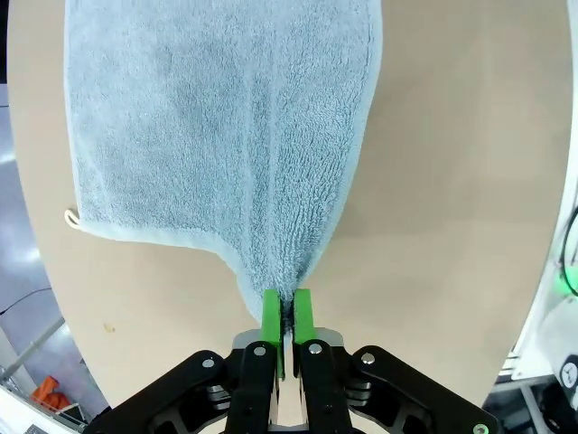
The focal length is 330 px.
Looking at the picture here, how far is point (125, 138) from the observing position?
27.1 cm

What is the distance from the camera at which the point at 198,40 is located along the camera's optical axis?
22.6 cm

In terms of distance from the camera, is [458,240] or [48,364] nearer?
[458,240]

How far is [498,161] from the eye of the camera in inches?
8.76

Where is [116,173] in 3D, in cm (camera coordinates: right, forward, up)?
(-16.7, 28.7, 4.9)

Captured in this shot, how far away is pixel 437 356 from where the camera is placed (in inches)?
11.94

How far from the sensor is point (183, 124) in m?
0.257

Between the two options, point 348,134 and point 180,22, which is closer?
point 348,134

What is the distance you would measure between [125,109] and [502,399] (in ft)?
6.796

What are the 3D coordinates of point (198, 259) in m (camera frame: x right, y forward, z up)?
(-0.087, 0.307, -0.035)

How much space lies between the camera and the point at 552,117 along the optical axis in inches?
7.75

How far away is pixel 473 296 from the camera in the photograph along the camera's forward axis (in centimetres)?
27.0

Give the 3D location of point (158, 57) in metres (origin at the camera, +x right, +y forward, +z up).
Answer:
(-0.109, 0.237, 0.140)

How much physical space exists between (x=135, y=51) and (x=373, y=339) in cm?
35.2

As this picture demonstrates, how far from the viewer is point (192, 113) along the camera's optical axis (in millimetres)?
252

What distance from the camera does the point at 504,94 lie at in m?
0.202

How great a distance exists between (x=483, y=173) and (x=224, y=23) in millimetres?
236

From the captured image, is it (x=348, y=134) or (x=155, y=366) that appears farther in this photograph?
(x=155, y=366)

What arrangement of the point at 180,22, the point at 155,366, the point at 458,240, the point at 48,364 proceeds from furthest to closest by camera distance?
the point at 48,364 → the point at 155,366 → the point at 458,240 → the point at 180,22

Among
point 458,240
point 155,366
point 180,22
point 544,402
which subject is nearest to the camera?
point 180,22

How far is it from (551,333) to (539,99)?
15.39 inches

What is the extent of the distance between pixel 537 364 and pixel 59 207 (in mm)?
783

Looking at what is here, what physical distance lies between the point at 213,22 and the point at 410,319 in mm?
314
